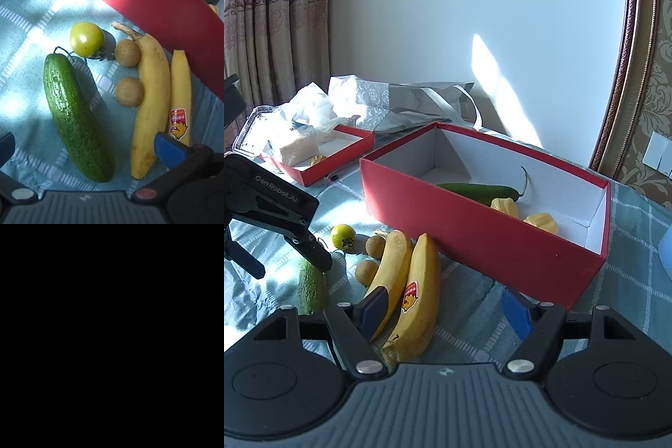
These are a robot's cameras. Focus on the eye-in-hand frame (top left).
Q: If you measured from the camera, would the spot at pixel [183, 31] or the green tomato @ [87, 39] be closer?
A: the green tomato @ [87, 39]
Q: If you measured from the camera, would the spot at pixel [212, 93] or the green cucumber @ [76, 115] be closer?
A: the green cucumber @ [76, 115]
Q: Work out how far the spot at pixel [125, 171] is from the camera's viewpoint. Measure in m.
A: roughly 0.233 m
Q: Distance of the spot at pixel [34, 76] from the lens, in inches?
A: roughly 7.4 in
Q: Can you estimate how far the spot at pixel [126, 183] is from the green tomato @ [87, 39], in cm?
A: roughly 16.2 cm
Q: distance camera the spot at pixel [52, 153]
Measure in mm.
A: roughly 196 mm
